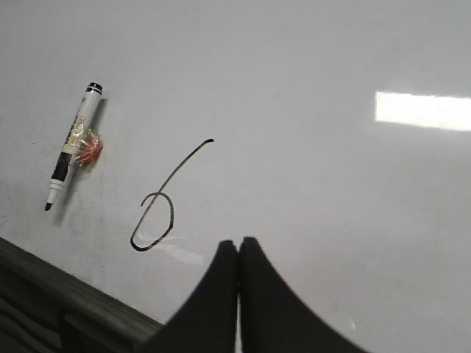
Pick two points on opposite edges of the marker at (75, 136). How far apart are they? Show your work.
Actual size ≈ 14.3 cm
Edges: (46, 210), (97, 83)
Size in pixels = √((97 − 46)² + (210 − 83)²) = 137 px
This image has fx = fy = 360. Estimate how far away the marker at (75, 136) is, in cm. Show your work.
Depth = focal length × actual size / size in pixels = 360 × 14.3 / 137 = 37.6 cm
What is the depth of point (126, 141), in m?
0.373
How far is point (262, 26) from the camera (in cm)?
35.4
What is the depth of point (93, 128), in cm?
40.1
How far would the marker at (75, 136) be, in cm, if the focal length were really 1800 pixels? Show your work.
Depth = focal length × actual size / size in pixels = 1800 × 14.3 / 137 = 187.9 cm
